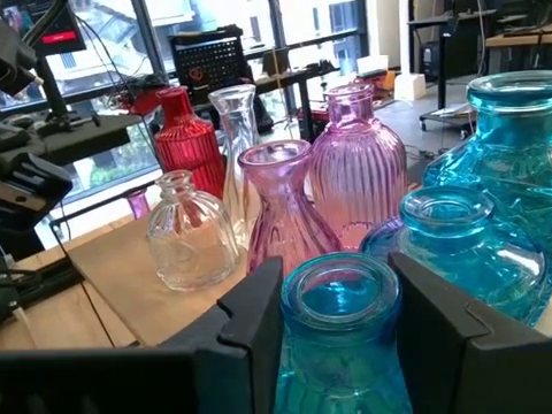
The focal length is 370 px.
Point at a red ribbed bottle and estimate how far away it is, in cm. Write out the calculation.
Position in the image: (184, 138)
Opposite edges: (158, 157), (214, 131)
Apparent size = √((214 − 158)² + (157 − 131)²) = 62 px
Physical size ≈ 6.1 cm
Distance from the camera = focal length × physical size ÷ apparent size = 370 × 6.1 ÷ 62 = 36.4 cm
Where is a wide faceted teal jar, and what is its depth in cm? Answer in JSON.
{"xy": [535, 184], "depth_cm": 15.6}
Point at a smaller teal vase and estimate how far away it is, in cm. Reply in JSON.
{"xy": [449, 247], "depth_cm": 13.4}
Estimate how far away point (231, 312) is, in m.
0.07
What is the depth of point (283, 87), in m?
2.71
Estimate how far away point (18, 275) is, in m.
0.59
